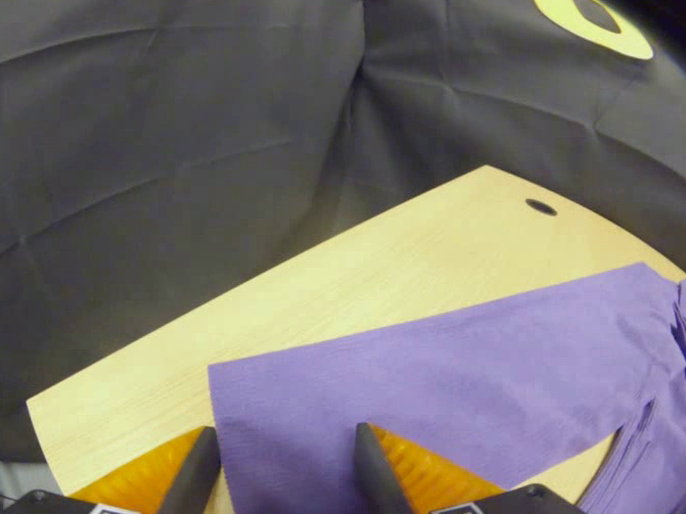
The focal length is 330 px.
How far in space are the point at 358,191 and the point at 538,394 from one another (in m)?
0.97

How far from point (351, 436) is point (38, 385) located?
0.93 metres

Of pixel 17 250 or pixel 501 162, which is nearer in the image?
pixel 17 250

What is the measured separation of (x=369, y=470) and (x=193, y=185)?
74.5cm

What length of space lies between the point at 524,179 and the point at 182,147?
0.77 meters

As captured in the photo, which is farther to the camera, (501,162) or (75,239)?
(501,162)

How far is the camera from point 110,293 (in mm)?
628

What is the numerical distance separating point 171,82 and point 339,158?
568 mm

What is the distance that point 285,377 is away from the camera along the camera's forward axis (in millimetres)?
176

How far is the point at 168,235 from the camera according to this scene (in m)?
0.69

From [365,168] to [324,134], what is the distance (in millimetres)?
186

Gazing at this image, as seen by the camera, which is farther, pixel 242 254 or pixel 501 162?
pixel 242 254

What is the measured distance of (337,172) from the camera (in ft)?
3.31

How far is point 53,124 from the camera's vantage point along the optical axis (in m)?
0.39

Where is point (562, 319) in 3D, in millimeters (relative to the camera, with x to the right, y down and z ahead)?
(193, 51, 232)

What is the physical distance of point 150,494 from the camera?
65mm

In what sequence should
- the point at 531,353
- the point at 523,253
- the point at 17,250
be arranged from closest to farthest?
the point at 531,353
the point at 523,253
the point at 17,250

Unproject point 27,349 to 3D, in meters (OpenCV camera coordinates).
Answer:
(-0.746, 0.223, 0.473)

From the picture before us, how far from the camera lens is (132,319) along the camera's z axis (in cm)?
69.6

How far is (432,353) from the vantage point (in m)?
0.20

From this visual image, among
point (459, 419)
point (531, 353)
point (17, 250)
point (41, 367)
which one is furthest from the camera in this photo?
point (41, 367)

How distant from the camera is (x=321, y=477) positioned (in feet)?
0.40

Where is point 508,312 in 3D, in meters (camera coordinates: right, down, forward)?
(0.134, 0.045, 0.235)
